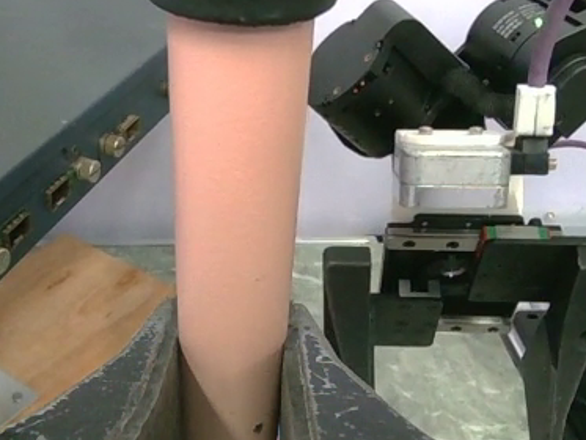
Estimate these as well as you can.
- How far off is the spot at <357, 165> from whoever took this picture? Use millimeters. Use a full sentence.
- In this image, the depth of the spot at <357, 165> is roughly 762 millimeters.
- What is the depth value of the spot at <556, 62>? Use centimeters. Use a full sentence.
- The spot at <556, 62> has a depth from the camera of 35.0 centimeters.
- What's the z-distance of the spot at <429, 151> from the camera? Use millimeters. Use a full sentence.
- The camera is separated from the spot at <429, 151> by 265 millimeters.
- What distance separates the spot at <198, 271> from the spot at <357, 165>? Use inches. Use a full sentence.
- The actual distance between the spot at <198, 271> and the spot at <357, 165> is close to 26.2 inches.
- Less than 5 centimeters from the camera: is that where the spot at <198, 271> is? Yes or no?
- No.
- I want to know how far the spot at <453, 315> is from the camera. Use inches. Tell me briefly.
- The spot at <453, 315> is at a depth of 14.5 inches.
